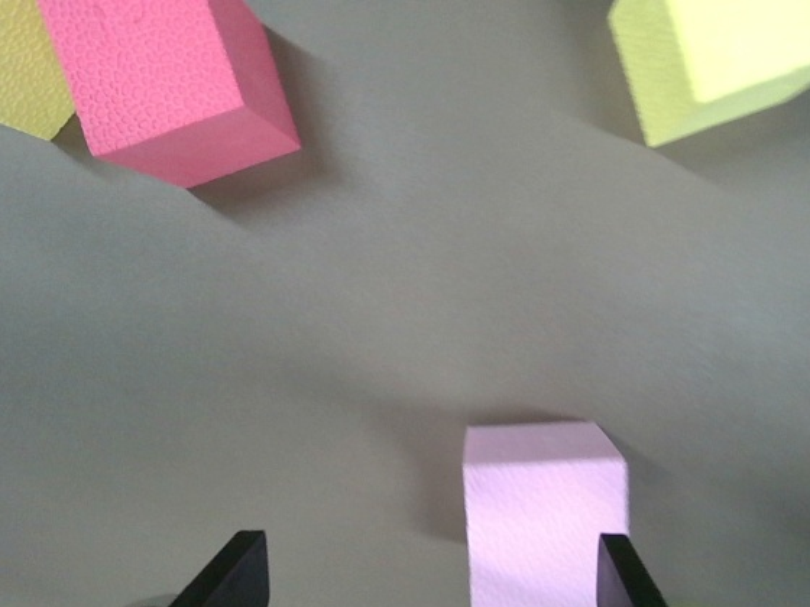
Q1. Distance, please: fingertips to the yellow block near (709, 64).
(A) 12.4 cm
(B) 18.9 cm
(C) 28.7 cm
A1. (B)

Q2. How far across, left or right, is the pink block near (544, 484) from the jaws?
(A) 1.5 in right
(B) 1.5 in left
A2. (A)

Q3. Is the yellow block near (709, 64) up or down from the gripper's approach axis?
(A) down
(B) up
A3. (B)

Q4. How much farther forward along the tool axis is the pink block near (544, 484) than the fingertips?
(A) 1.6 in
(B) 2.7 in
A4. (A)

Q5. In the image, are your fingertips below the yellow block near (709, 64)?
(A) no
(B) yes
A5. (B)

